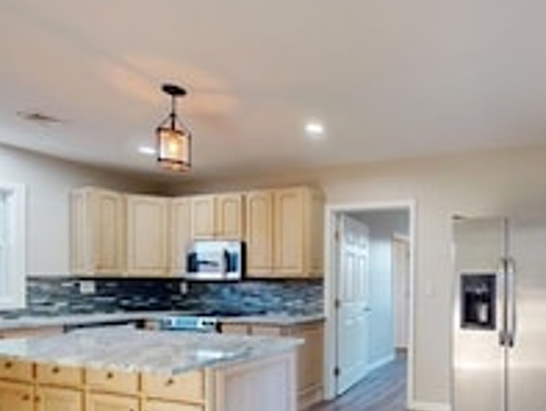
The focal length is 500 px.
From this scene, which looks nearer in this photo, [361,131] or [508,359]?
[508,359]

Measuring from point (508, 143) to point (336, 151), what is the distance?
60.9 inches

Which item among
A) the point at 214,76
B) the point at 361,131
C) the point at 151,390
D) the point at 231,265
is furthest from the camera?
the point at 231,265

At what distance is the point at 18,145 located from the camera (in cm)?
552

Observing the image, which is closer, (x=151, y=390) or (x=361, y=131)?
(x=151, y=390)

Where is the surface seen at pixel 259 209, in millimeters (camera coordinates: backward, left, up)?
(-5468, -58, -90)

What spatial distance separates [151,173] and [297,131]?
102 inches

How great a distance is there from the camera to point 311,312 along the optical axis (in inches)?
209

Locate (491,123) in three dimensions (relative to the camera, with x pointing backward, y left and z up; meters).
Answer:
(-3.60, -1.74, 0.63)

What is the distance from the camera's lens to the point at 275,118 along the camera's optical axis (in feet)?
13.0

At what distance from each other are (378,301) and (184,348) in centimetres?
419

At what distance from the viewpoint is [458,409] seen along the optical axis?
3.23 metres

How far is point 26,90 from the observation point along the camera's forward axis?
399cm

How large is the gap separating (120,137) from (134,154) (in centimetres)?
56

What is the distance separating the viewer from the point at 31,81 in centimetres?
382

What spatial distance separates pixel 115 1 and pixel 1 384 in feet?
7.56

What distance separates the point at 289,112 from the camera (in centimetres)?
381

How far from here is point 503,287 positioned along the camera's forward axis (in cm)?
312

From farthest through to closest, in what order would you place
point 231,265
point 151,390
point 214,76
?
point 231,265 > point 214,76 > point 151,390

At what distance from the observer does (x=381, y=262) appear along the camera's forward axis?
22.5 feet

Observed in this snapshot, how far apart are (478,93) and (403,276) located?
214 inches

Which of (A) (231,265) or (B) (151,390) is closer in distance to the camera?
(B) (151,390)

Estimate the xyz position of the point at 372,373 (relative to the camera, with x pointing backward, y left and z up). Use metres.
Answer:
(-6.09, -1.39, -2.16)
